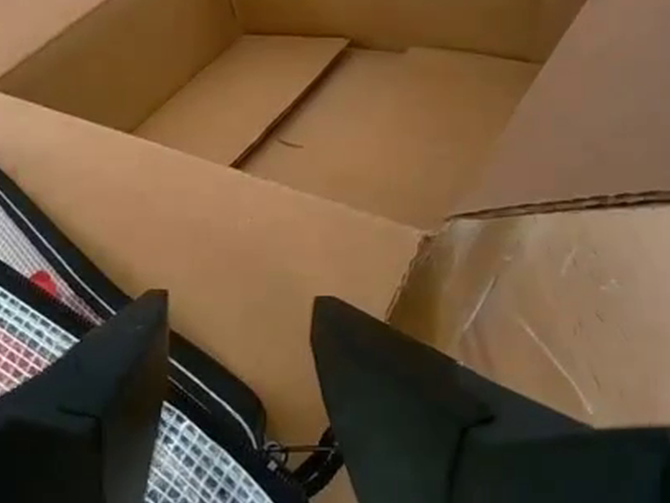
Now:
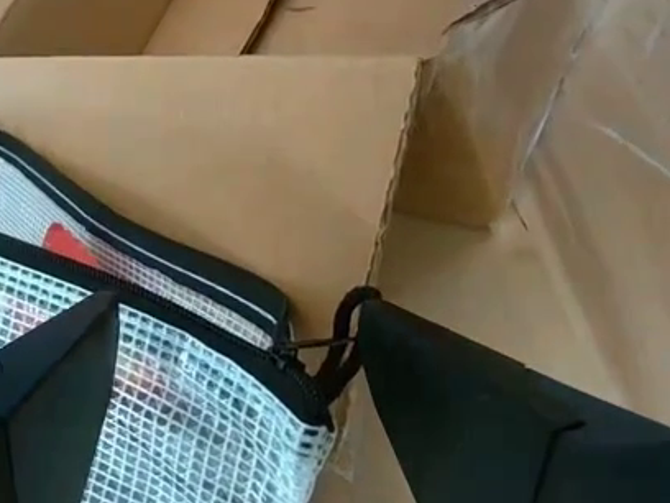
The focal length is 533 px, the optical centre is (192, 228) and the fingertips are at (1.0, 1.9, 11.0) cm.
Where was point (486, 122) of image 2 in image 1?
[450, 295]
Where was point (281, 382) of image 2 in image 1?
[274, 483]
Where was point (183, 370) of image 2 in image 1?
[171, 450]
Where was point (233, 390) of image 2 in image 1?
[221, 481]
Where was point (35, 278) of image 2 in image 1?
[21, 310]
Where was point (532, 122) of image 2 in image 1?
[473, 303]
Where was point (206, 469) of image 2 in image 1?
out of view
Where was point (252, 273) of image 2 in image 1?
[228, 371]
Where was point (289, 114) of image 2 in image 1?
[297, 240]
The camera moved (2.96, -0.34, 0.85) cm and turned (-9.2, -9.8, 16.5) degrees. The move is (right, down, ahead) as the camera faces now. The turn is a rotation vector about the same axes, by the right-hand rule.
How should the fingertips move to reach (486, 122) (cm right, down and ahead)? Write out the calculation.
Match in image 1: (450, 295)
Lens distortion: small
Corrected for the turn = (450, 295) rotated by (9.2, 9.8, -16.5) degrees = (571, 114)
Disparity in x = 571 - 486 = 85 px
Pixels from centre = 571 - 192 = 379 px
Depth = (focal length * move right - pixels from centre * move ahead) / disparity = (533 * 2.96 - 379 * 0.85) / 85 = (1577.68 - 322.15) / 85 = 1255.53 / 85 = 14.8 cm
Right of the camera = (x - centre x) * depth / focal length = (486 - 192) * 14.8 / 533 = 8.2 cm
Down from the camera = (y - centre y) * depth / focal length = (122 - 228) * 14.8 / 533 = -2.9 cm
Offset = (right, down, depth) - fingertips = (8.2, -2.9, 14.8) - (1.0, 1.9, 11.0) = (7.2, -4.8, 3.8) cm
Between the fingers? no
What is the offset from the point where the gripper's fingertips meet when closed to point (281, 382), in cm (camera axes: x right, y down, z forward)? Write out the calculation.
Match in image 1: (274, 483)
Lens distortion: small
Corrected for the turn = (274, 483) rotated by (9.2, 9.8, -16.5) degrees = (420, 350)
Disparity in x = 420 - 281 = 139 px
Pixels from centre = 420 - 192 = 228 px
Depth = (focal length * move right - pixels from centre * move ahead) / disparity = (533 * 2.96 - 228 * 0.85) / 139 = (1577.68 - 193.8) / 139 = 1383.88 / 139 = 10.0 cm
Right of the camera = (x - centre x) * depth / focal length = (281 - 192) * 10.0 / 533 = 1.7 cm
Down from the camera = (y - centre y) * depth / focal length = (382 - 228) * 10.0 / 533 = 2.9 cm
Offset = (right, down, depth) - fingertips = (1.7, 2.9, 10.0) - (1.0, 1.9, 11.0) = (0.7, 1.0, -1.0) cm
Between the fingers? yes
